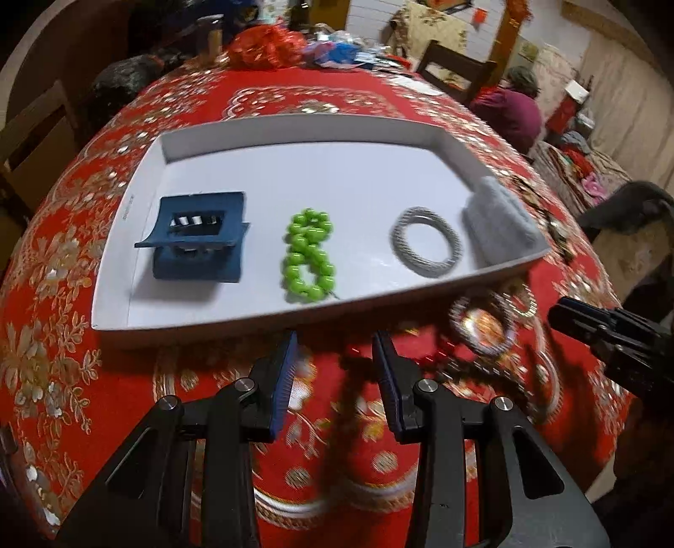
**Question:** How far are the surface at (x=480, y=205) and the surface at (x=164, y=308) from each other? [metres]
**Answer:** 0.252 metres

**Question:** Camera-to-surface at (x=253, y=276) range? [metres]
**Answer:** 0.156 metres

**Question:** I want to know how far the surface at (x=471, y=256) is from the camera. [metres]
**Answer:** 0.192 metres

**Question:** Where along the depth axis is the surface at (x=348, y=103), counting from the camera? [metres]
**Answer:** 0.360 metres

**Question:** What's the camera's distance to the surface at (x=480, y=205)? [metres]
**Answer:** 0.193 metres

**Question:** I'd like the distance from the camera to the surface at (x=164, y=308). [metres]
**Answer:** 0.135 metres

